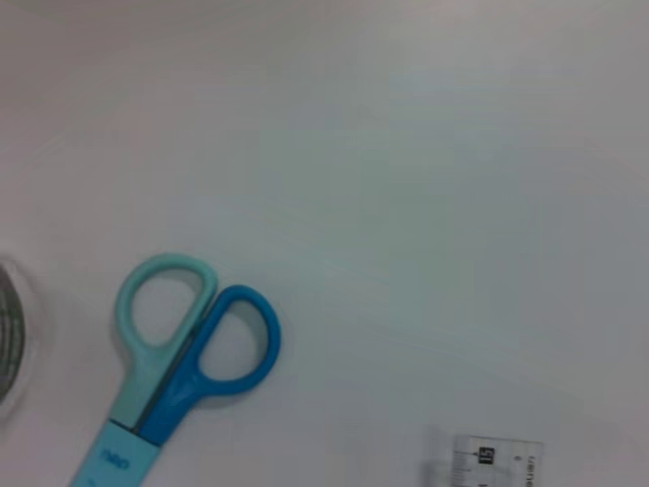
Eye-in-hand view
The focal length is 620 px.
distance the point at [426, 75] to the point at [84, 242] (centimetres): 13.2
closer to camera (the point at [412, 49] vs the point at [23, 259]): point at [23, 259]
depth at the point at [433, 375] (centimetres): 21.0
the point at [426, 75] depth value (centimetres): 22.5
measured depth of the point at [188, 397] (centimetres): 19.2
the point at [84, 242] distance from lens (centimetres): 19.9
